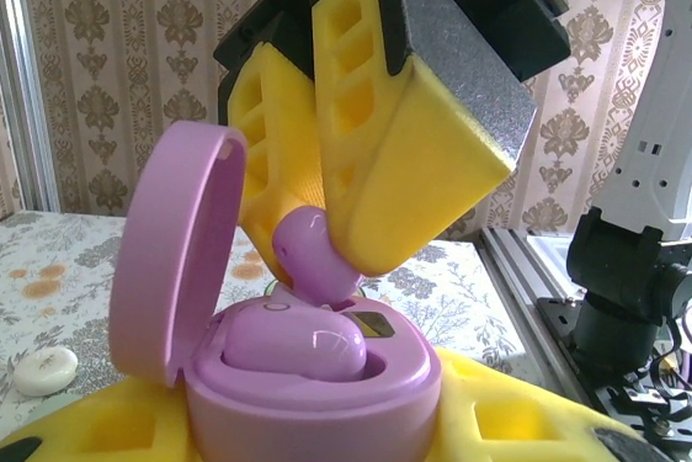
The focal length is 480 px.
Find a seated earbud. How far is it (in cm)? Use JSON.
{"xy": [276, 338], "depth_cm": 6.8}
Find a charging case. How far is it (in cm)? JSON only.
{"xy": [287, 436], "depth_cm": 5.7}
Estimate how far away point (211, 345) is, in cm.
7.3
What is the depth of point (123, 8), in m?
0.690
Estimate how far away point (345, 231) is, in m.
0.089
